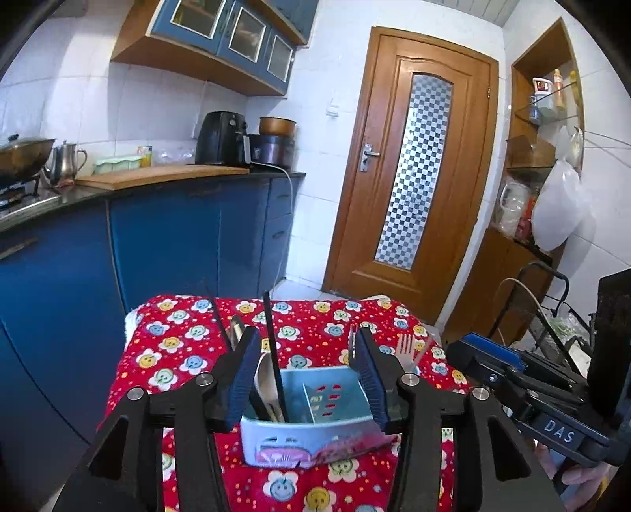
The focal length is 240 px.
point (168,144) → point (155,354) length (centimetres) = 114
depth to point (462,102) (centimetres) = 99
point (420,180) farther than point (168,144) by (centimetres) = 31
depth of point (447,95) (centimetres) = 101
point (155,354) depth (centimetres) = 30
